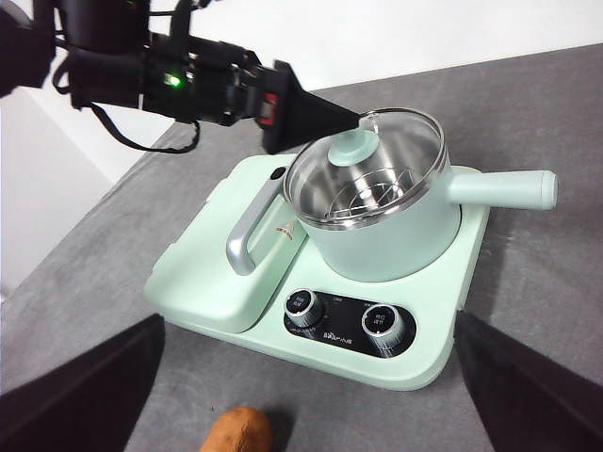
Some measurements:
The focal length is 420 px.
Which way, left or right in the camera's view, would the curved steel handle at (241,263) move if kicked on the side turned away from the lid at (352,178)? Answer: right
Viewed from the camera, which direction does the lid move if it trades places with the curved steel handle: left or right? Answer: left
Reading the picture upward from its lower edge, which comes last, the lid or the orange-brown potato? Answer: the lid
